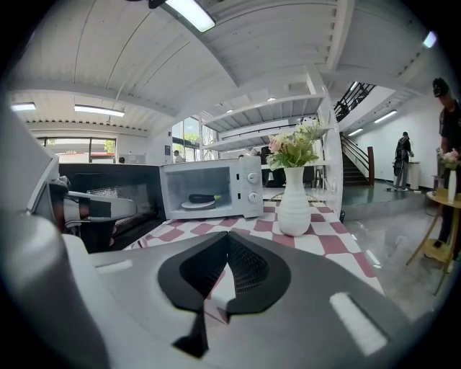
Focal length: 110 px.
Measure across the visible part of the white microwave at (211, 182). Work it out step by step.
Real size ≈ 23.1 cm
Opposite edges: (210, 160), (213, 217)
Apparent size = √((213 - 210)² + (217 - 160)²) = 57 px
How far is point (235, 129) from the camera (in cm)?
205.8
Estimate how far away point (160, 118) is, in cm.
282.8
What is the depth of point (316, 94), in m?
0.938
